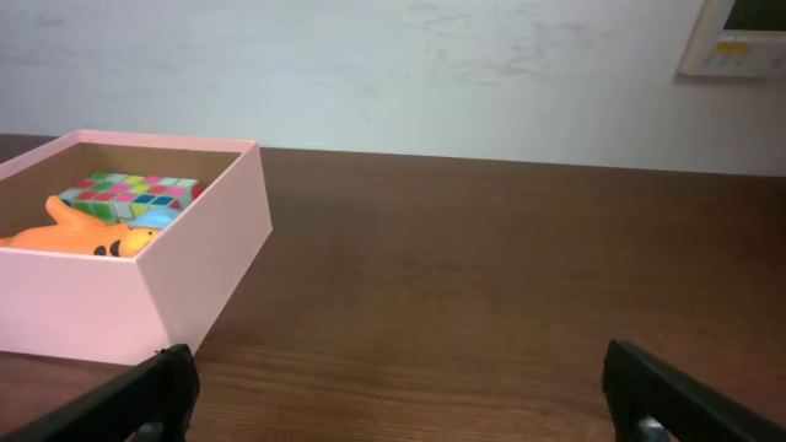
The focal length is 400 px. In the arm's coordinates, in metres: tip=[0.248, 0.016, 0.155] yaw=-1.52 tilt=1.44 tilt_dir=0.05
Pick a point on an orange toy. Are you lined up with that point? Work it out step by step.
Orange toy: pixel (80, 235)
Spot straight below the gripper: below the picture
Error right in the picture ~ -0.244 m
Error up in the picture ~ 0.193 m
Picture right, in the arm's axes = (cos(yaw), sin(yaw)) = (cos(-1.52), sin(-1.52)) = (0.051, -0.999)
Picture up, in the arm's axes = (-sin(yaw), cos(yaw)) = (0.999, 0.051)
Move = error right * picture right + error up * picture up = -0.244 * (0.051, -0.999) + 0.193 * (0.999, 0.051) = (0.180, 0.254) m
Target = tip + move = (0.248, 0.016) + (0.180, 0.254) = (0.428, 0.270) m
Length of the move = sqrt(0.180**2 + 0.254**2) = 0.311 m
Lined up (within 0.02 m)? 0.311 >= 0.02, so no
